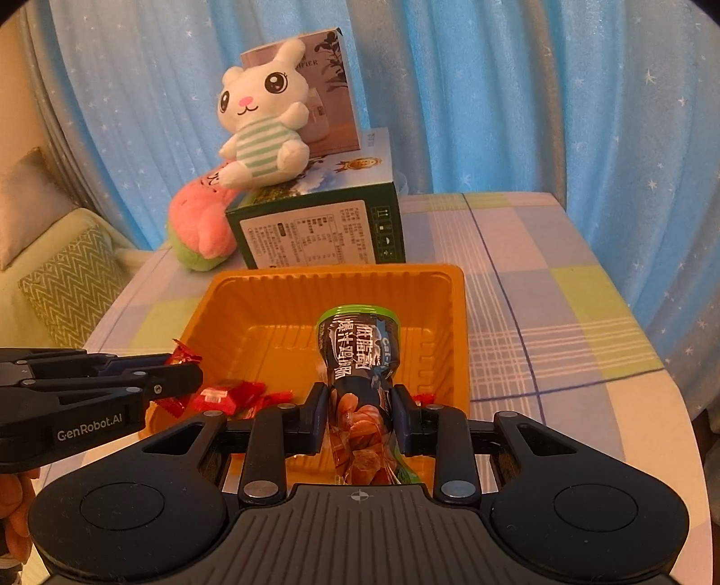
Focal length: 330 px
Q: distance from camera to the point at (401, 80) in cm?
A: Approximately 45.6 cm.
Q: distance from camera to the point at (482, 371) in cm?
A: Approximately 30.2 cm.
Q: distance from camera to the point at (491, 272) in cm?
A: Approximately 39.6 cm.
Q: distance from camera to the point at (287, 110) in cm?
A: Approximately 32.8 cm.
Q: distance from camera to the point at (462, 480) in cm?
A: Approximately 6.0 cm.
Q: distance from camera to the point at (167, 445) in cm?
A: Approximately 7.0 cm.
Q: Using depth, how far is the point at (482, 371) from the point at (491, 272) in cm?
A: Approximately 15.0 cm.
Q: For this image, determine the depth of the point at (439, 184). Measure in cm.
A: Approximately 63.6 cm.
